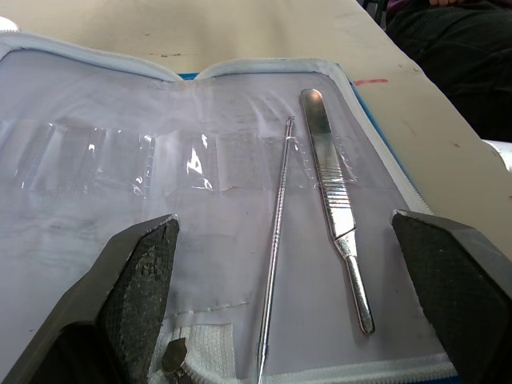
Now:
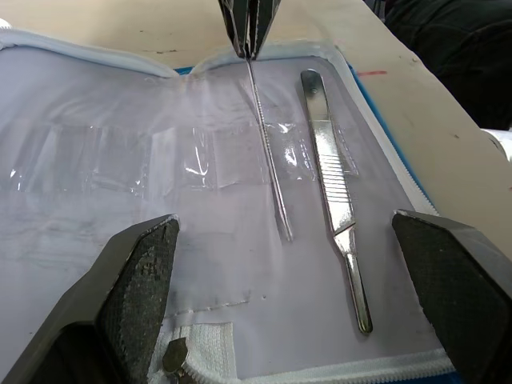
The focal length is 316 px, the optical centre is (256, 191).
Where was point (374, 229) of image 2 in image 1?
[373, 236]
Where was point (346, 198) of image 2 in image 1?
[346, 204]
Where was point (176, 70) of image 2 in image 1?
[180, 74]
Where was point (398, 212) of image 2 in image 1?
on the gripper
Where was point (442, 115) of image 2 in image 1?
[441, 125]
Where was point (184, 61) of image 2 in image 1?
[189, 66]
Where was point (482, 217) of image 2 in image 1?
[479, 226]
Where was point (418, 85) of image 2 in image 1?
[419, 94]
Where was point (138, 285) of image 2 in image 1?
on the gripper
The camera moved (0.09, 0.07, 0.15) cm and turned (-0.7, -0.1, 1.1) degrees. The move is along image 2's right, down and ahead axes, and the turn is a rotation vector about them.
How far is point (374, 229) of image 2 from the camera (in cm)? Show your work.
Same point in image 1: (373, 236)
Lens distortion: small
Without the rotation = (373, 236) rotated by (0.7, 0.1, -1.1) degrees = (374, 230)
Disparity in y = 230 - 229 = 1 px, too small to triangulate
Depth by eye ≈ 10.0 cm
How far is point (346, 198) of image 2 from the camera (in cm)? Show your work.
Same point in image 1: (346, 204)
Lens distortion: small
Without the rotation = (346, 204) rotated by (0.7, 0.1, -1.1) degrees = (347, 198)
Disparity in x = 347 - 346 = 1 px, too small to triangulate
Depth by eye ≈ 10.7 cm
